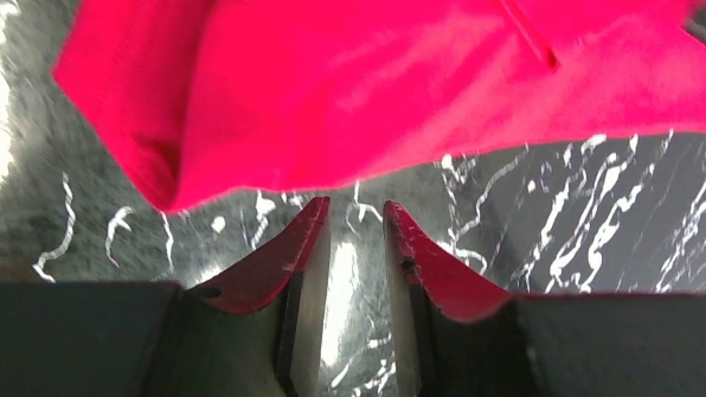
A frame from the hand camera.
Quick check: fingertips to the red cloth at [299, 25], along the approach axis, how far?
[A] 5.6 inches
[B] 8.8 inches
[C] 3.5 inches
[D] 2.2 inches
D
left or right to line up w/ the red cloth at [299, 25]?
[A] right
[B] left
B
